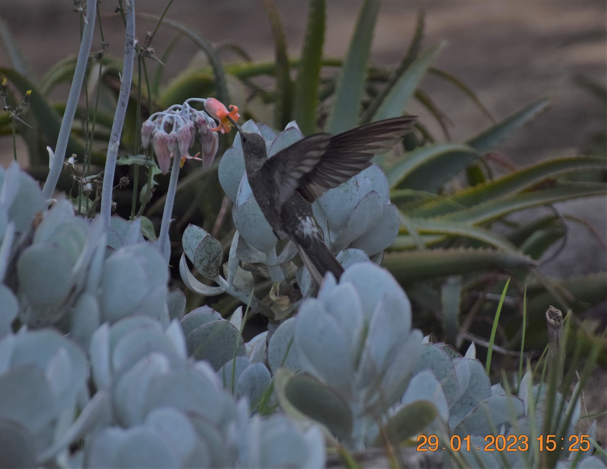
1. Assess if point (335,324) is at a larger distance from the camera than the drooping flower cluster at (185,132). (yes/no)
no
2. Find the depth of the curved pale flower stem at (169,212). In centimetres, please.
~95.9 centimetres
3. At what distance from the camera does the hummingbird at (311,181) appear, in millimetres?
~1074 millimetres
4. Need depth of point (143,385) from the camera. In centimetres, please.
~73.9 centimetres
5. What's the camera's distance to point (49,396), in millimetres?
~718 millimetres
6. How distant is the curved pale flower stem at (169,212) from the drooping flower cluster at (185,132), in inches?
~3.0 inches
